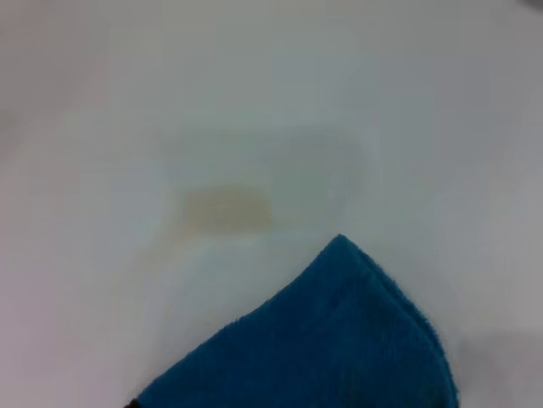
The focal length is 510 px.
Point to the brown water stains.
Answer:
[226,207]

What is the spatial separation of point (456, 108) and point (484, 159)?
1.27 inches

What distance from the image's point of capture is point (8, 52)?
29.8cm

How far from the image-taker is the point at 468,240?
0.758 feet

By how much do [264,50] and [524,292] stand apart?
0.179 metres

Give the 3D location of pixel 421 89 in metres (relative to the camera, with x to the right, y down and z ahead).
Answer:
(0.076, -0.061, 0.271)

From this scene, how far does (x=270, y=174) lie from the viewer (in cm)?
25.1

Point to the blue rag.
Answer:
(339, 340)

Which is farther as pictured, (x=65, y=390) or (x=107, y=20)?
(x=107, y=20)

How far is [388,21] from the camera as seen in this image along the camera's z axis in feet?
0.971

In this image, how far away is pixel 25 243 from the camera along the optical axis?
9.47 inches

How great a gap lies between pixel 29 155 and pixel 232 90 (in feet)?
0.354

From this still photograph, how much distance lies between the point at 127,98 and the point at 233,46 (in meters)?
0.065

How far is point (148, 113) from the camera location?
0.271 m

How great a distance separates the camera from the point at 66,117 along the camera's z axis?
0.892 ft

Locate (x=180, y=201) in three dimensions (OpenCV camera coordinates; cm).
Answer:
(-4.7, -0.2, 24.8)

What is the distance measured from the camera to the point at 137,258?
235 millimetres
